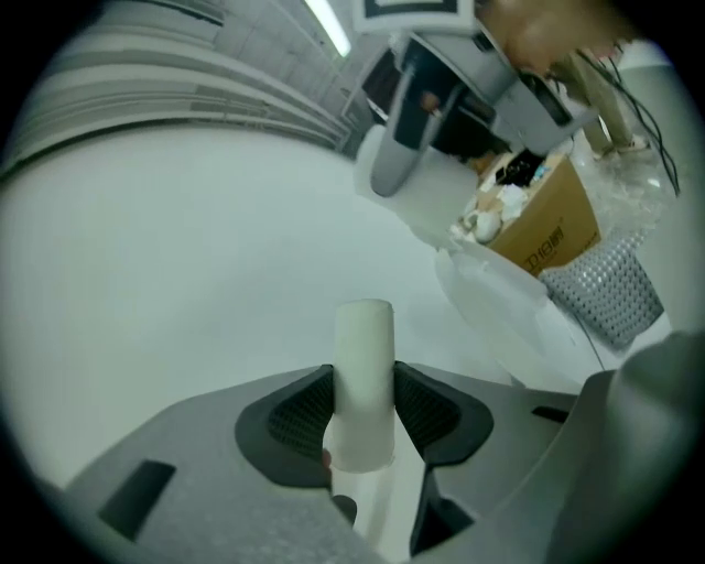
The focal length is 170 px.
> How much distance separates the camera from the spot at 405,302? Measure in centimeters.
35 centimeters
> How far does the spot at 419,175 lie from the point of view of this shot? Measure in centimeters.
13 centimeters
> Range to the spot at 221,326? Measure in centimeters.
17 centimeters
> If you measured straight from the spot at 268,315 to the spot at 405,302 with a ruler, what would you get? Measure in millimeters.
271 millimeters
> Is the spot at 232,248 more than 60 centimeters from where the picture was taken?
nope
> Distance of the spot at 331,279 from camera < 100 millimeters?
nope
